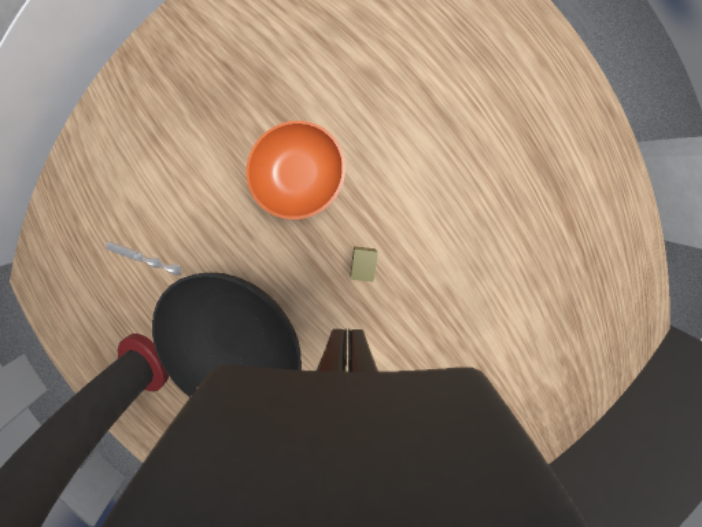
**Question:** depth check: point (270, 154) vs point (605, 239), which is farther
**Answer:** point (605, 239)

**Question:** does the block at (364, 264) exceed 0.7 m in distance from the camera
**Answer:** no

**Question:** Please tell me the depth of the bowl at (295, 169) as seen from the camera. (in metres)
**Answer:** 0.27 m

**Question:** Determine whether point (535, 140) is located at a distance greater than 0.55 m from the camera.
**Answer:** no

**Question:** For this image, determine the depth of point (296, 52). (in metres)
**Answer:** 0.24 m

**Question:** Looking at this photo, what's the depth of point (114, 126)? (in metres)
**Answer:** 0.24 m

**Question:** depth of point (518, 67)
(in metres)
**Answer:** 0.25 m

